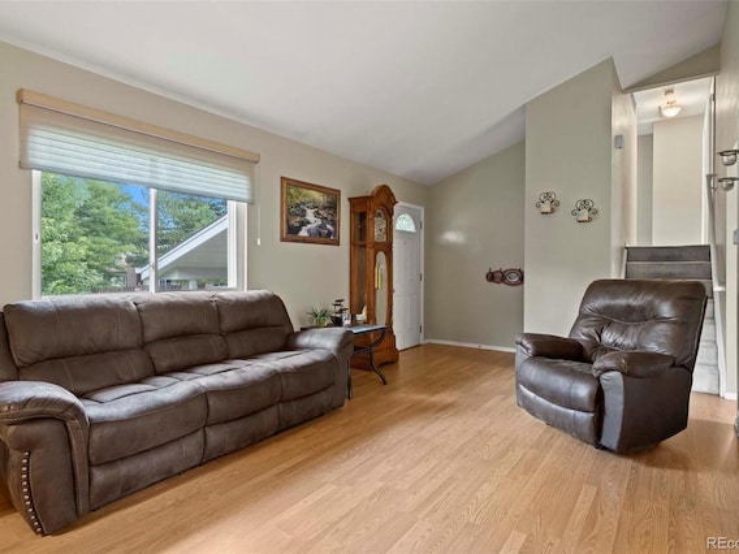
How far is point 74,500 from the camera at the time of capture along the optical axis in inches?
80.8

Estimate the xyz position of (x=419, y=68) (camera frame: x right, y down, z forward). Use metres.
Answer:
(0.44, -1.82, 3.87)

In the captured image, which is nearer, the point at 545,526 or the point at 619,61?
the point at 545,526

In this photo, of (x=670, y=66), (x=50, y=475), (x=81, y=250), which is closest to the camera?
(x=50, y=475)

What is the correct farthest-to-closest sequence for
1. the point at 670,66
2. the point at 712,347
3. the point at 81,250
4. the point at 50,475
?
the point at 670,66 → the point at 712,347 → the point at 81,250 → the point at 50,475

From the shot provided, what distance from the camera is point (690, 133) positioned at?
281 inches

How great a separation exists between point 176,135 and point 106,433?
2248 millimetres

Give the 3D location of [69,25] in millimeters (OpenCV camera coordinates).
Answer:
(-1714, -1441, 2570)

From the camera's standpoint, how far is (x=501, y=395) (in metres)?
4.11

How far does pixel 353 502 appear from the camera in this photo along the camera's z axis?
225 centimetres

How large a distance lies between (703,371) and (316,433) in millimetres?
3777

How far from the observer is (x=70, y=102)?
2845 mm

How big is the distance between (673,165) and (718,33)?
10.4ft

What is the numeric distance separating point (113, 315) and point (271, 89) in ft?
6.89

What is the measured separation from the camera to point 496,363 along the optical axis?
551 cm

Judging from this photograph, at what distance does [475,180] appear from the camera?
6.55 m

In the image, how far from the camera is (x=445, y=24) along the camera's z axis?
338 centimetres

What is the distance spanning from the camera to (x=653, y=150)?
24.3 feet

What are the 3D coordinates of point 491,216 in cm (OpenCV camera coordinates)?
(177, -88, 643)

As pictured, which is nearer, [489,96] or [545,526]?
[545,526]

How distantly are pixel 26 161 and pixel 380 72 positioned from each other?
2.61 metres

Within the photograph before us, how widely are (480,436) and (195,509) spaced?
1.88 metres

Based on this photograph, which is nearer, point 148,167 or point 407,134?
point 148,167
